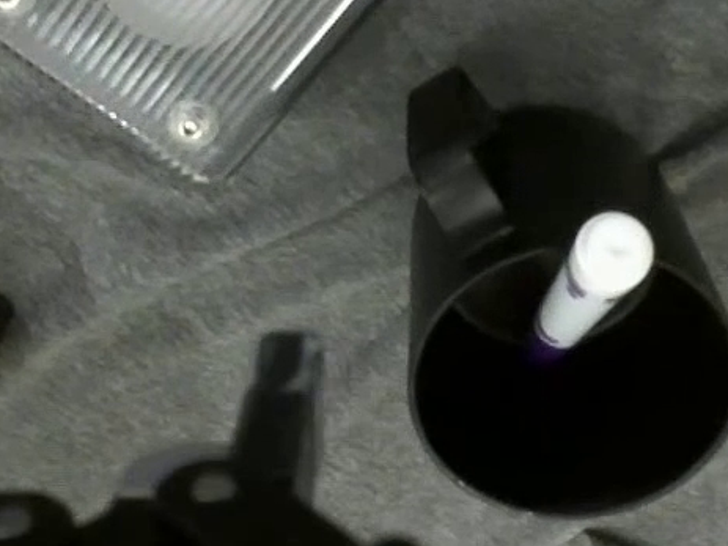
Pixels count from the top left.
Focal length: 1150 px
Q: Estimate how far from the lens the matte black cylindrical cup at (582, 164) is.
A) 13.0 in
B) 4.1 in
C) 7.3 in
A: A
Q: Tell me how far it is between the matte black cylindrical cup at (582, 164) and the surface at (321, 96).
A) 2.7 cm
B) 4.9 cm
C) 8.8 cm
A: C
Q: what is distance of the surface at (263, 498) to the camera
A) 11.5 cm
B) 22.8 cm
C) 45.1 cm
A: A
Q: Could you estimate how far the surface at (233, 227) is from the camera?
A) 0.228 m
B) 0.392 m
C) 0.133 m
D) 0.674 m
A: B
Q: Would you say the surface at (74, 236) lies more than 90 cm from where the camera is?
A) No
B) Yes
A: A
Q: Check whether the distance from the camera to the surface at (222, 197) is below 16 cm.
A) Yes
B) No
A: B
